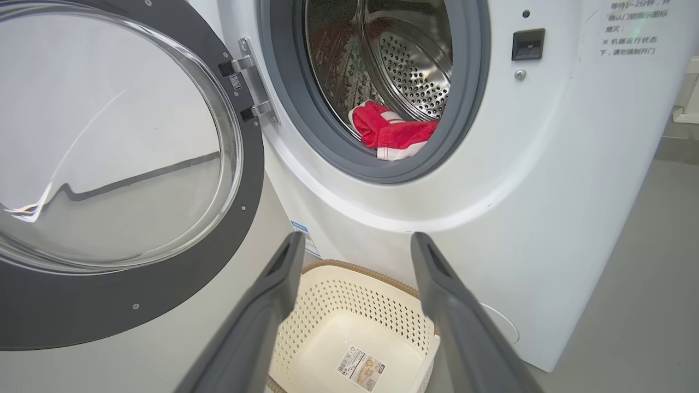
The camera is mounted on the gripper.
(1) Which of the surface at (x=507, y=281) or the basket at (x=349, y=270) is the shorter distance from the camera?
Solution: The surface at (x=507, y=281).
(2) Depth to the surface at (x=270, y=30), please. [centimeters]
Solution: About 38.3 centimeters.
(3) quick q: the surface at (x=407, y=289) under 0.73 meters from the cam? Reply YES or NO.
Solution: YES.
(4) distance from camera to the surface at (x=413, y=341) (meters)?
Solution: About 0.480 meters.
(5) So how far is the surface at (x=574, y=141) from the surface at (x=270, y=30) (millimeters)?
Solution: About 395 millimeters.
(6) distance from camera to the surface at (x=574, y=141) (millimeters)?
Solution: About 207 millimeters.
